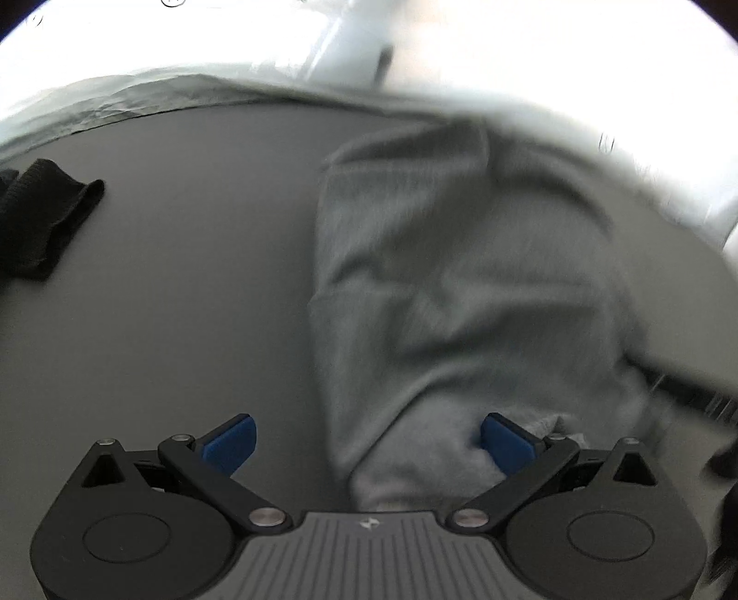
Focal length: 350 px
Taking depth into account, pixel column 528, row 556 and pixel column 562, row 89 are 45.6 centimetres apart.
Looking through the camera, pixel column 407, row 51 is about 26.9 centimetres away.
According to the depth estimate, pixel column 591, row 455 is 8.0 centimetres from the camera.
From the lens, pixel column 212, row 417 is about 19.6 centimetres away.
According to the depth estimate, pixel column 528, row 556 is 4.5 centimetres from the camera.
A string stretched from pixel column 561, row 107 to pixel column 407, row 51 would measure 21.2 centimetres.
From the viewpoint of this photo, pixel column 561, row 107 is 32.4 centimetres away.
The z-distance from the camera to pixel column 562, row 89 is 29.4 centimetres.
